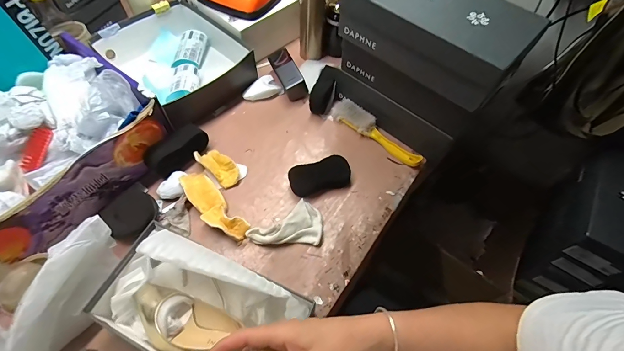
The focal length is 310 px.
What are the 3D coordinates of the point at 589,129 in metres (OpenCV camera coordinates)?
(0.648, -0.109, 0.734)

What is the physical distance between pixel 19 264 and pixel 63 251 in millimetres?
70

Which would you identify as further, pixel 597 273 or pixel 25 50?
pixel 597 273

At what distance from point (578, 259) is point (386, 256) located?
0.469 meters

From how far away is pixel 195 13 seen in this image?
82.0cm

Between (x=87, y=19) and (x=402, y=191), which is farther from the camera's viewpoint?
(x=87, y=19)

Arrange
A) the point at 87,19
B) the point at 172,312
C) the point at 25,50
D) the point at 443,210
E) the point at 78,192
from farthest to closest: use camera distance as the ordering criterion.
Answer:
the point at 443,210, the point at 87,19, the point at 25,50, the point at 78,192, the point at 172,312

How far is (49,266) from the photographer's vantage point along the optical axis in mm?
429

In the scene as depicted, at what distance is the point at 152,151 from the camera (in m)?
0.621

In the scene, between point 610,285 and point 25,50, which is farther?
point 610,285

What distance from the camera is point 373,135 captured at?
2.330ft

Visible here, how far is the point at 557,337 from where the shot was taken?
0.264m

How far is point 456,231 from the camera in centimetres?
124.3

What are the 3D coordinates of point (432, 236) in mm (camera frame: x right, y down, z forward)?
(490, 248, 1275)

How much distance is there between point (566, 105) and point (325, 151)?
58.0cm

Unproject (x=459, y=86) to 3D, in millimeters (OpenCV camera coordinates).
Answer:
(233, -141, 494)

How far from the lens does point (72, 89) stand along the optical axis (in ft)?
1.913

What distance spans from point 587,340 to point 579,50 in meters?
0.656

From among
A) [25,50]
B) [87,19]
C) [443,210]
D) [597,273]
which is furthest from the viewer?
[443,210]

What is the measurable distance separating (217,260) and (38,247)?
0.331 metres

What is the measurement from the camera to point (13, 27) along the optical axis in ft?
1.885

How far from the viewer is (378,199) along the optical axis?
2.091 ft

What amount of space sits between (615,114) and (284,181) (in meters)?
0.775
